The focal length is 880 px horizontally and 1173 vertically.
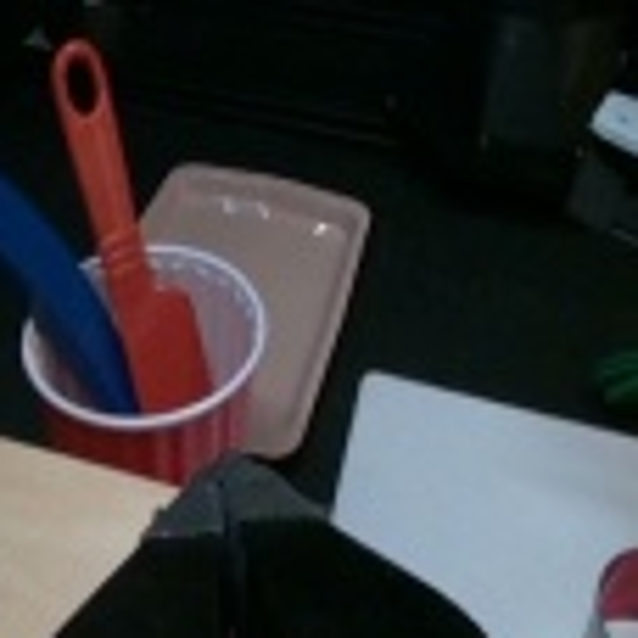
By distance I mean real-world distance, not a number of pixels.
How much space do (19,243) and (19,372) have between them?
0.18 meters

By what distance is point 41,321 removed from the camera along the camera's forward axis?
359 mm

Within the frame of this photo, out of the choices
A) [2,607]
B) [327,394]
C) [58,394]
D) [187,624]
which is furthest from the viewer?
[327,394]

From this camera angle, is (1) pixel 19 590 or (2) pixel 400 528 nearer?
(1) pixel 19 590

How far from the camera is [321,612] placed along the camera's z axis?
3.63 inches

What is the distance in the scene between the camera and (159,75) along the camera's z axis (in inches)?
30.53

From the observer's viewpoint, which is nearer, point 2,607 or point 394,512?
point 2,607

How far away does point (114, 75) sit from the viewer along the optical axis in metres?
0.78

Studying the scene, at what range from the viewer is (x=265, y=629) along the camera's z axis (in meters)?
0.10

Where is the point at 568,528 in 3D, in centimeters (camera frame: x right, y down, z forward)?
(12.4, 8.0, 45.7)

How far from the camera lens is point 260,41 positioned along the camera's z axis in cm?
83.0

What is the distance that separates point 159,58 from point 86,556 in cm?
57.7

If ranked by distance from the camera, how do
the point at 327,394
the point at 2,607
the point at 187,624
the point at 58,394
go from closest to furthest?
1. the point at 187,624
2. the point at 2,607
3. the point at 58,394
4. the point at 327,394

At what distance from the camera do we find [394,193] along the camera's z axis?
0.66m

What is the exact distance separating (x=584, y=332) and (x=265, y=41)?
1.294 feet

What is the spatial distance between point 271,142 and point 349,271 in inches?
6.34

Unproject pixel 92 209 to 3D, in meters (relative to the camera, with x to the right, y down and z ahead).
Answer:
(-0.099, -0.036, 0.376)

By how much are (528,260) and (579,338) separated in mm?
69

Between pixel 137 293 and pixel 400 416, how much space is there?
176mm

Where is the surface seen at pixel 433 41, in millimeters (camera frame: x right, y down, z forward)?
(103, -191, 836)

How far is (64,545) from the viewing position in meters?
0.28

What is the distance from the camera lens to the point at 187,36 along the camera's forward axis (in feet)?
2.74
